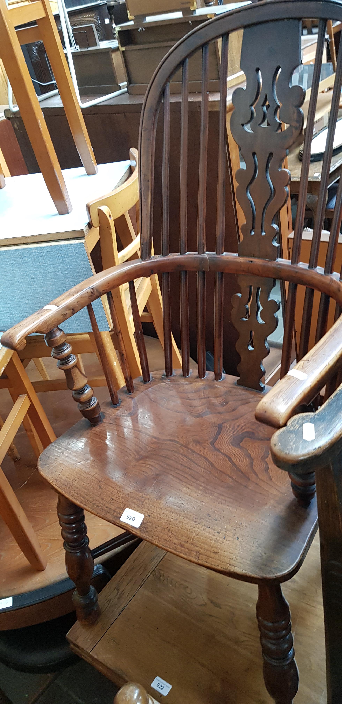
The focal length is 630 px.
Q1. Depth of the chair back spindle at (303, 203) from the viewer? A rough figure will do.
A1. around 117 cm

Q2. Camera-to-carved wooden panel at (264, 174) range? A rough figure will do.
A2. around 118 cm

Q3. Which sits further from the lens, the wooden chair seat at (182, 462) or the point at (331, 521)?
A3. the wooden chair seat at (182, 462)

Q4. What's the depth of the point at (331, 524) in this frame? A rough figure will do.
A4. around 91 cm

